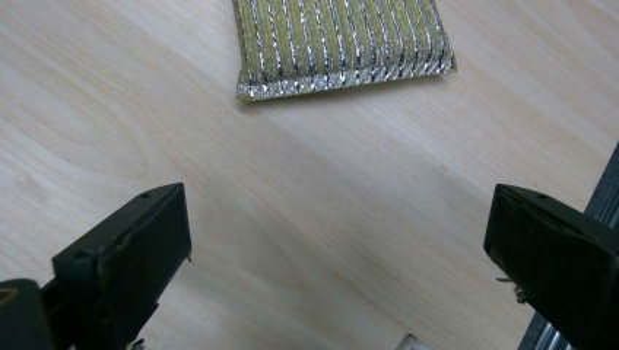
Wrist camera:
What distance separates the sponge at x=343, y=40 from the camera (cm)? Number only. 13.2
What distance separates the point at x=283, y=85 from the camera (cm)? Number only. 13.0
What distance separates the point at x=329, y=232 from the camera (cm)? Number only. 13.2
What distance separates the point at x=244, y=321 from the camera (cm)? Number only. 12.3
